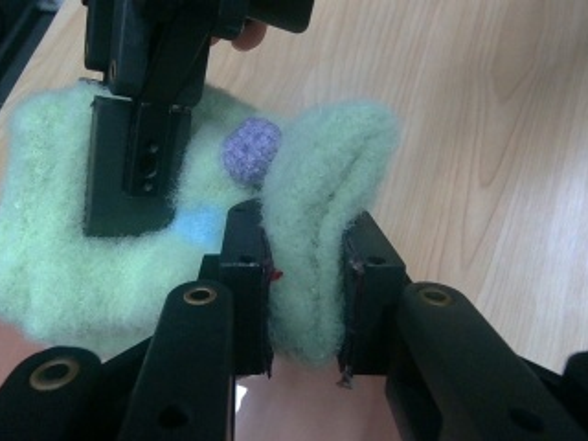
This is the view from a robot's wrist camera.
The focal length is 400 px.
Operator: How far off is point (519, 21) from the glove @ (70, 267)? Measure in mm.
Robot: Roughly 301 mm.
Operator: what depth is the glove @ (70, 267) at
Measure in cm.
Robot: Roughly 9.4 cm.
